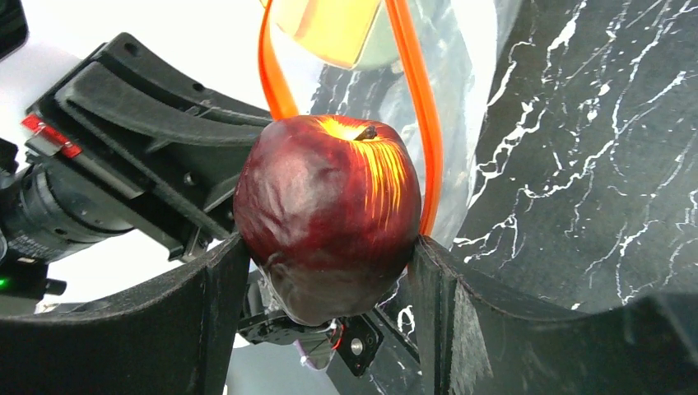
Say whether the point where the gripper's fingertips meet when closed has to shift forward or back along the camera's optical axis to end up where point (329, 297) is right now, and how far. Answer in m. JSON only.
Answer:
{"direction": "back", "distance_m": 0.024}

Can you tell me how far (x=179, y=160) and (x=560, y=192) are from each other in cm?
29.6

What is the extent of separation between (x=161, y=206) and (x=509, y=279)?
11.50 inches

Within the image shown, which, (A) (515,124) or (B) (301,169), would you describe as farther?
(A) (515,124)

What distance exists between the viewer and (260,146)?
0.123 metres

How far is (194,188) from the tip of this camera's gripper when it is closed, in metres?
0.075

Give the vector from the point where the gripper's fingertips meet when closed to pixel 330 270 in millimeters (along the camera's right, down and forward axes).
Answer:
(2, 5, -32)

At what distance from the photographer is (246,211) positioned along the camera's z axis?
4.81 inches

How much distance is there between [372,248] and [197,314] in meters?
0.061

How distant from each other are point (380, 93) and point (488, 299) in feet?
1.487

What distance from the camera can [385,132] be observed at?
131 mm

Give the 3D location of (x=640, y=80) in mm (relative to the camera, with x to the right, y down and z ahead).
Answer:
(226, -94, 273)

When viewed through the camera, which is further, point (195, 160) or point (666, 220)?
point (666, 220)

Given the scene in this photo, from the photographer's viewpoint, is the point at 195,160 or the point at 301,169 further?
the point at 195,160

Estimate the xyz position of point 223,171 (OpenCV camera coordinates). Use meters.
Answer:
(-0.062, -0.015, 0.177)

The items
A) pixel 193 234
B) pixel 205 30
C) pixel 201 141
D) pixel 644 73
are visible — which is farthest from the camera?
pixel 205 30

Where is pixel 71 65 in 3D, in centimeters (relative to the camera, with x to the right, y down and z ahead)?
(-37.1, -18.1, 47.1)

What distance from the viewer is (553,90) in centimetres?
32.2

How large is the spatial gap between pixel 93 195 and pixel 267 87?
3.57 inches

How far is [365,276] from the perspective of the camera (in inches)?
4.73

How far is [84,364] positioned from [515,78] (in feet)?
1.287

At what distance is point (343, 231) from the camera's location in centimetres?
11.2

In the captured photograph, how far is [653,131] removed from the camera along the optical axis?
263 millimetres

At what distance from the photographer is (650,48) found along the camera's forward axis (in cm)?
27.2

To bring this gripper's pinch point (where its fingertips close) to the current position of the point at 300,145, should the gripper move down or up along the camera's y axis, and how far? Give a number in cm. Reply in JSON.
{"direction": "up", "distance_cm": 3.5}

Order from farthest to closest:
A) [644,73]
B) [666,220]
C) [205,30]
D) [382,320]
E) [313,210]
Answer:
[205,30], [382,320], [644,73], [666,220], [313,210]

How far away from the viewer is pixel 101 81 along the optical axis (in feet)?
0.461
